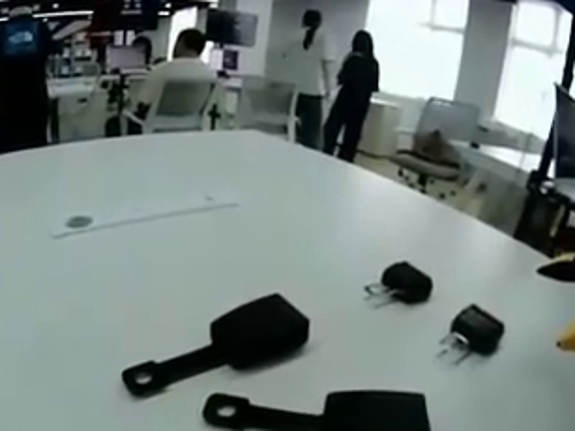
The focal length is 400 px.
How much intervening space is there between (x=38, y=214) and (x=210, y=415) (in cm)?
44.7

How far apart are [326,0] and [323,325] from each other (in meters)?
6.76

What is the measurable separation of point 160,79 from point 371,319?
257.8 centimetres

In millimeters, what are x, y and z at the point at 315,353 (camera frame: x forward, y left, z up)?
(325, -25, -118)

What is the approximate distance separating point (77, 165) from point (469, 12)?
508.6cm

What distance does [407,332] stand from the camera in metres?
0.37

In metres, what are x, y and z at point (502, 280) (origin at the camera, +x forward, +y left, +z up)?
(0.522, -0.322, -0.085)

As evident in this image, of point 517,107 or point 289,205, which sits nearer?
point 289,205

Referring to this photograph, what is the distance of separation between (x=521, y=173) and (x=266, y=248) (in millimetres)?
1799

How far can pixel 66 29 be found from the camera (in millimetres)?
4956

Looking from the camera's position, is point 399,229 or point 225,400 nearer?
point 225,400

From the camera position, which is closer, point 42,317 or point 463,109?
point 42,317

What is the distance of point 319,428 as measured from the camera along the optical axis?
0.24 metres

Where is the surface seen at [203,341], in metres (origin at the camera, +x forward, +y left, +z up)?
(0.318, 0.071, -0.107)

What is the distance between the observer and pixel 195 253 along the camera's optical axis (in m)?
0.46

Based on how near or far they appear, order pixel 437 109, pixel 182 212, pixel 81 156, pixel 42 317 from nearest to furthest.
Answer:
pixel 42 317
pixel 182 212
pixel 81 156
pixel 437 109

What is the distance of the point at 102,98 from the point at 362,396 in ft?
11.77

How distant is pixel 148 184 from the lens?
0.69 m

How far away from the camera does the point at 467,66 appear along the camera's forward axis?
14.257 ft

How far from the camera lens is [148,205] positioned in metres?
0.59

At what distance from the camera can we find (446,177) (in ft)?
8.40

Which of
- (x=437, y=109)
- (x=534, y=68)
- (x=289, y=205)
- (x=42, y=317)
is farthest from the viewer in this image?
(x=534, y=68)

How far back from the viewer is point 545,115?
3.65 m
